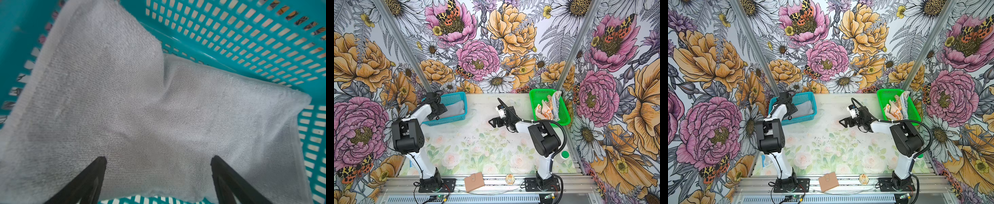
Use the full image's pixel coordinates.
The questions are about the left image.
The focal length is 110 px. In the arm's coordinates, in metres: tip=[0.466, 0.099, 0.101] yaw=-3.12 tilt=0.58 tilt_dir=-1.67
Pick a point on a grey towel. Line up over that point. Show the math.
Grey towel: pixel (123, 106)
Going straight down, the gripper lands at: (154, 144)
Offset right in the picture ≈ -0.037 m
Offset up in the picture ≈ 0.047 m
Picture right, in the arm's axes = (cos(yaw), sin(yaw)) = (cos(-3.12), sin(-3.12)) = (-1.000, -0.022)
Picture up, in the arm's axes = (-sin(yaw), cos(yaw)) = (0.022, -1.000)
Move = offset right · picture right + offset up · picture up = -0.037 · (-1.000, -0.022) + 0.047 · (0.022, -1.000) = (0.038, -0.046) m
New position = tip + move = (0.466, 0.099) + (0.038, -0.046) = (0.504, 0.053) m
Length of the move = √(0.038² + (-0.046)²) = 0.060 m
Already lined up (within 0.02 m)? 0.060 ≥ 0.02, so no
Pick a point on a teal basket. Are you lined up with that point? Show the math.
Teal basket: pixel (247, 35)
Going straight down, the gripper lands at: (154, 144)
Offset right in the picture ≈ 0.110 m
Offset up in the picture ≈ 0.126 m
Picture right, in the arm's axes = (cos(yaw), sin(yaw)) = (cos(-3.12), sin(-3.12)) = (-1.000, -0.022)
Picture up, in the arm's axes = (-sin(yaw), cos(yaw)) = (0.022, -1.000)
Move = offset right · picture right + offset up · picture up = 0.110 · (-1.000, -0.022) + 0.126 · (0.022, -1.000) = (-0.107, -0.128) m
New position = tip + move = (0.466, 0.099) + (-0.107, -0.128) = (0.359, -0.029) m
Length of the move = √((-0.107)² + (-0.128)²) = 0.167 m
Lined up (within 0.02 m)? 0.167 ≥ 0.02, so no
